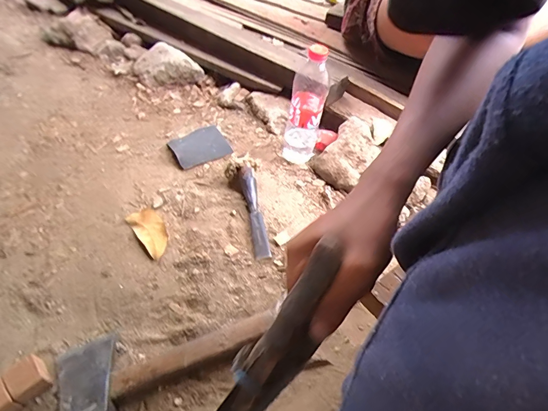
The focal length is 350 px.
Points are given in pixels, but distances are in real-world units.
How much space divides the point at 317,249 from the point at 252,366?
3.74 inches

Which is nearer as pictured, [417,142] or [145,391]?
[417,142]

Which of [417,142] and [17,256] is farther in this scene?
[17,256]

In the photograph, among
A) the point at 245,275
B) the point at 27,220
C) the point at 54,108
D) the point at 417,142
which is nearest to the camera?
the point at 417,142

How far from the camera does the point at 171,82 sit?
2.858ft

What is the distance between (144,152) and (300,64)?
0.400m

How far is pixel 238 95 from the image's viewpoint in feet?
2.757

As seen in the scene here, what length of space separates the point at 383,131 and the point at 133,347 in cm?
58.4

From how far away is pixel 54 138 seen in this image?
0.737 metres

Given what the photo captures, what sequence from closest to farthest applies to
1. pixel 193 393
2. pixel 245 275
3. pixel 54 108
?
pixel 193 393
pixel 245 275
pixel 54 108

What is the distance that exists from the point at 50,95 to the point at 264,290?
2.317ft

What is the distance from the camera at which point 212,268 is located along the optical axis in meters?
0.535

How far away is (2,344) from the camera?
0.466 meters

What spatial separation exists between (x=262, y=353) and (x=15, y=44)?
1.160 metres

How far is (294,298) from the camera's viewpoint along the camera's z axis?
0.244 m

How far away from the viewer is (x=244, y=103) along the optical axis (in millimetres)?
829

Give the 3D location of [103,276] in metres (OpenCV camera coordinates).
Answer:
(-0.256, 0.107, 0.528)

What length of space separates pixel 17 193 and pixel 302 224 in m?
0.512

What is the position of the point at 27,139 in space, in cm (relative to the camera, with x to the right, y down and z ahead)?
(-51.6, -13.7, 73.4)

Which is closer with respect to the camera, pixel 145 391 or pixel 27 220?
pixel 145 391

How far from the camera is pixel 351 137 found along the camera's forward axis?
2.228ft

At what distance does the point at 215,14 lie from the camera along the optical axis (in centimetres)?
100.7

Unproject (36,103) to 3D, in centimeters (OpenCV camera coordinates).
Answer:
(-54.4, -23.3, 80.6)
